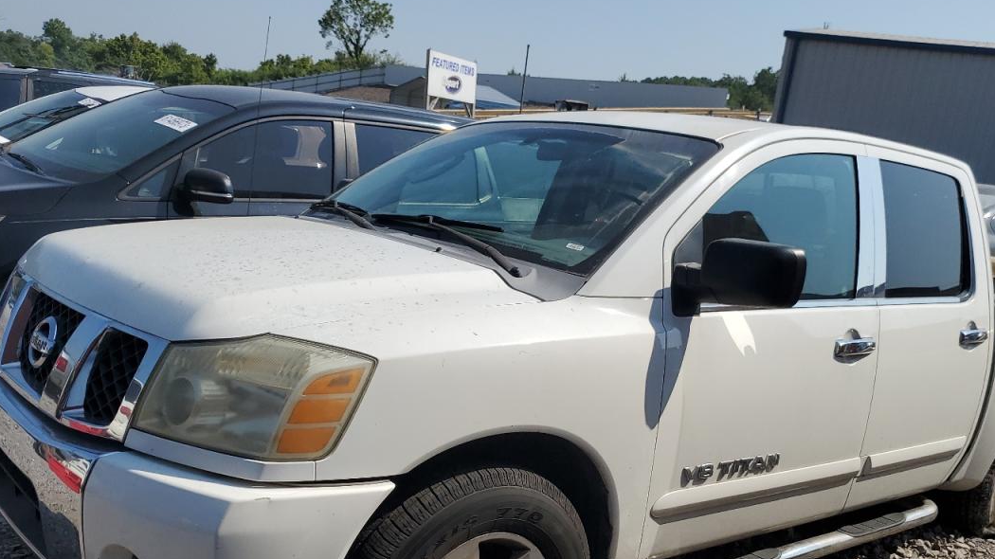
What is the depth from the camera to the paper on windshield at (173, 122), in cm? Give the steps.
Opposite edges: (154, 121), (197, 125)
Physical size across the view ≈ 23.8 cm
Apparent size = √((197 - 154)² + (125 - 121)²) = 43 px
Focal length ≈ 1030 px
Depth = focal length × physical size / apparent size = 1030 × 23.8 / 43 = 570.1 cm
